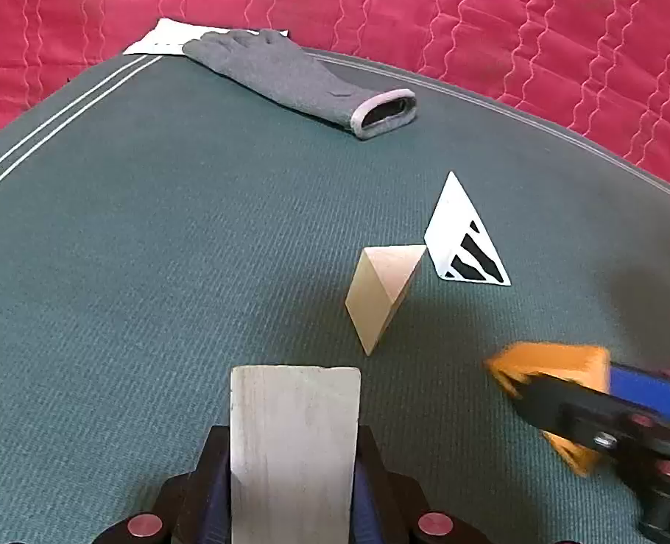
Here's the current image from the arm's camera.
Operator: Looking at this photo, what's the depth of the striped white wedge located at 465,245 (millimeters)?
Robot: 193 mm
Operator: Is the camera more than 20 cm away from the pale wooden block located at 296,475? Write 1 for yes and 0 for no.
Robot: 0
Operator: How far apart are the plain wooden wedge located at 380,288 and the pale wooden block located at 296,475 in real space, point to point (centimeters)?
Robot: 7.5 cm
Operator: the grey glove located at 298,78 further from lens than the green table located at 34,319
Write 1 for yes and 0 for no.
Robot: 1
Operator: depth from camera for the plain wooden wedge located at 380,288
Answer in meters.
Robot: 0.155 m
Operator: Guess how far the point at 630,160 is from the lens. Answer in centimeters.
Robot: 50.2 cm
